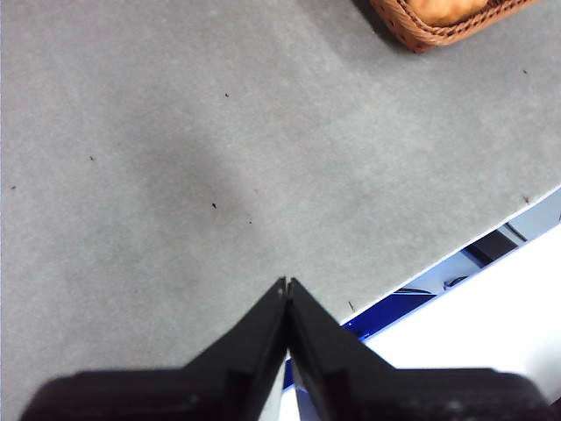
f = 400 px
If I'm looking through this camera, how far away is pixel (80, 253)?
0.352 m
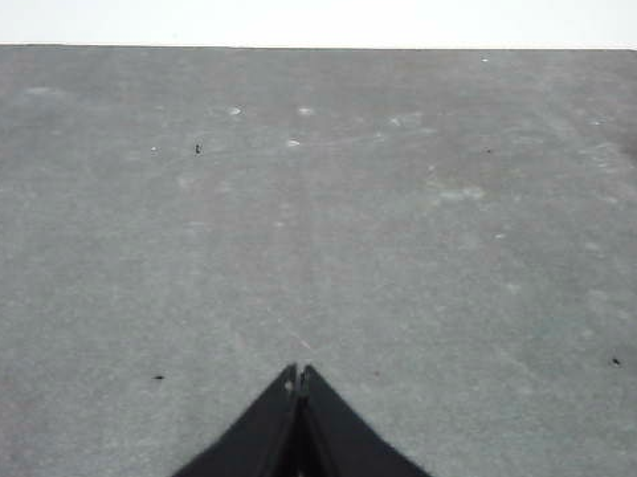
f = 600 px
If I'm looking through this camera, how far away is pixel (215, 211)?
0.396 m
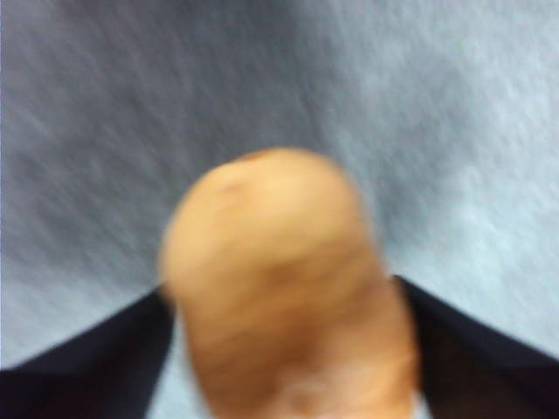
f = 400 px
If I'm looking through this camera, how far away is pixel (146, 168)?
0.129 m
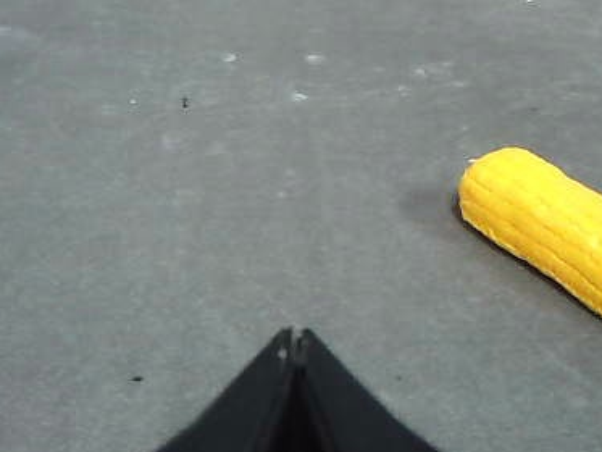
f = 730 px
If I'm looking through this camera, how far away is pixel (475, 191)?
0.357 m
